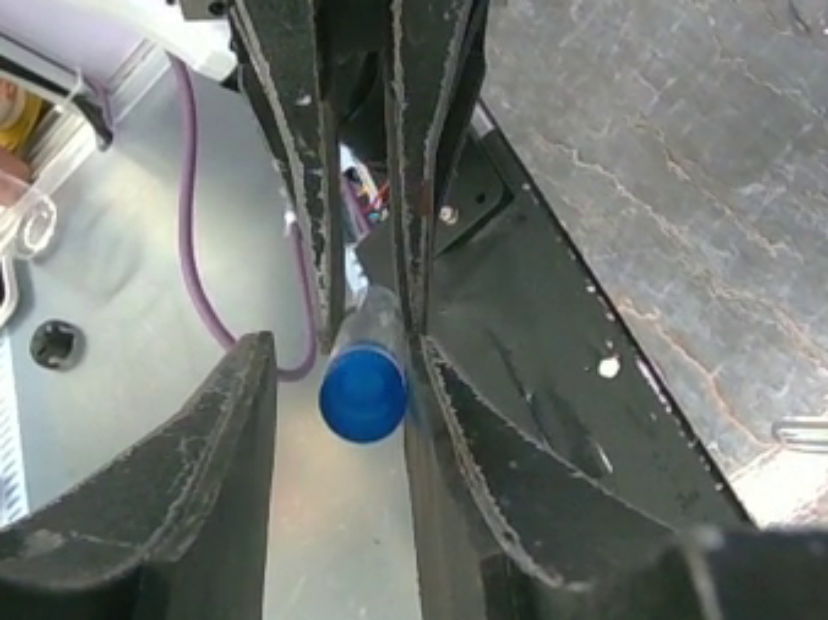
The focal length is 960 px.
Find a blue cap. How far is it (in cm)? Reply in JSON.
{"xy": [366, 383], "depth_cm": 13.8}
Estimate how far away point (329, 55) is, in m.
0.184
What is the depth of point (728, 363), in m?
0.424
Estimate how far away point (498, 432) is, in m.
0.101
